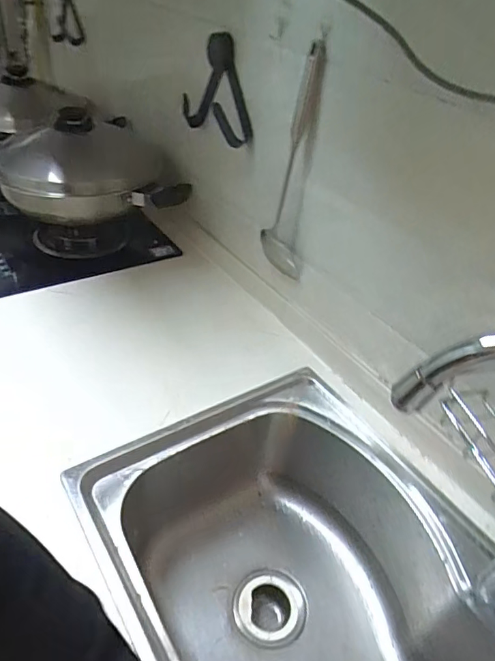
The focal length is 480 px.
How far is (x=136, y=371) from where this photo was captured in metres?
1.064

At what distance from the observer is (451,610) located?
62.7 cm

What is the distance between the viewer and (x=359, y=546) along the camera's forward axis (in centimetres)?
77.7

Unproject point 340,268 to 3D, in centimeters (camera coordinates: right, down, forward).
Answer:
(15.2, -10.1, 79.0)

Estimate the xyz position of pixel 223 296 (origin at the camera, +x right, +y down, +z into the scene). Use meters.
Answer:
(-0.048, -0.070, 0.984)

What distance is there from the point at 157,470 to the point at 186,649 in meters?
0.248

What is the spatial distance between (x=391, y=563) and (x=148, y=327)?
2.049ft

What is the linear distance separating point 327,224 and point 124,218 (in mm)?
446

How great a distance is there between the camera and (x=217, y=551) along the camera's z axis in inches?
30.38

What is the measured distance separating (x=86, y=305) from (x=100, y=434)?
11.76 inches

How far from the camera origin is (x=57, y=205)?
914mm

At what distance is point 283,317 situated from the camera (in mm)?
925

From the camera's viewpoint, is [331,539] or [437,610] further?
[331,539]

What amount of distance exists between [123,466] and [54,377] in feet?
1.528

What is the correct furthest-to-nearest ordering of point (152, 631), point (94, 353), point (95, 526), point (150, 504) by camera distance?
1. point (94, 353)
2. point (150, 504)
3. point (95, 526)
4. point (152, 631)

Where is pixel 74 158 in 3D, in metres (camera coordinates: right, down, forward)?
(-0.371, -0.370, 1.041)

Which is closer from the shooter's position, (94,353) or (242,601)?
(242,601)

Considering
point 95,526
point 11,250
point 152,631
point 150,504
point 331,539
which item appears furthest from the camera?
point 11,250

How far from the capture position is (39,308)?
0.973 m

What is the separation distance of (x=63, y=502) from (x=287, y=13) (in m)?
1.000

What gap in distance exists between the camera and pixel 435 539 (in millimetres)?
624

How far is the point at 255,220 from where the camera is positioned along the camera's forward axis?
0.904 meters

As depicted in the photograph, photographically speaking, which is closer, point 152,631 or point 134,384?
point 152,631
